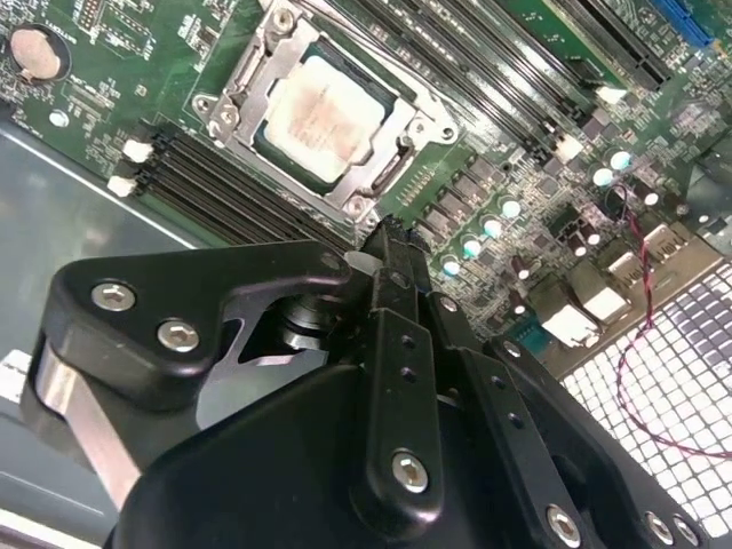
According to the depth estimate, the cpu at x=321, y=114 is 19.2 centimetres from the camera.
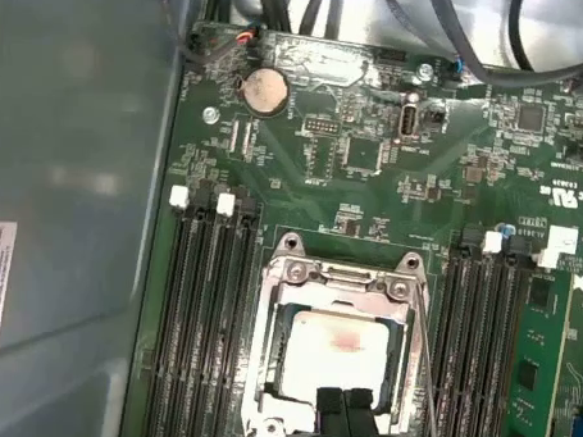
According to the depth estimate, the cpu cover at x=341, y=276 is 22.5 centimetres from the camera.
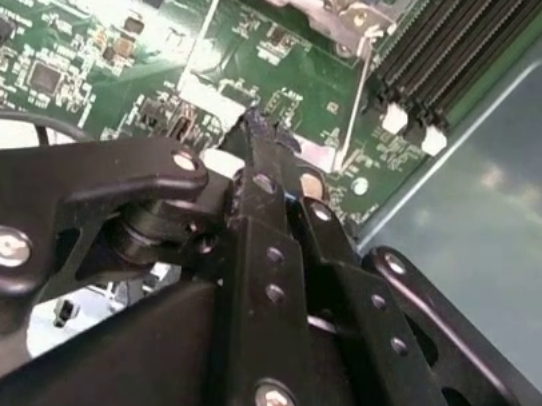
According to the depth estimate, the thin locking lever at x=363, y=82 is 22.0 centimetres from the camera.
